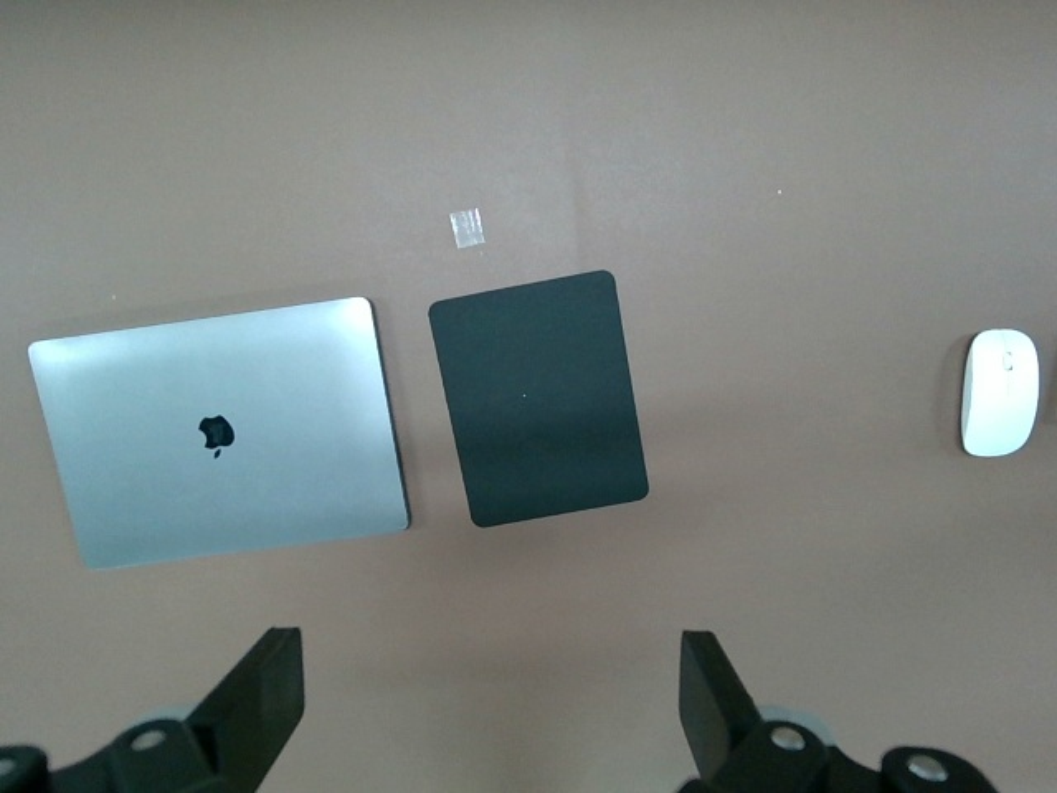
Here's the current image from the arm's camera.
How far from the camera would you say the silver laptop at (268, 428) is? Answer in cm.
56.8 cm
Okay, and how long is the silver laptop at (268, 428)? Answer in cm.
31.0 cm
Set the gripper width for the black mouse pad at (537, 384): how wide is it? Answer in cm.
16.3 cm
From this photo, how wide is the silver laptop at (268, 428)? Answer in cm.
21.2 cm
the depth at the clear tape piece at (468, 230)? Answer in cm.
54.7 cm
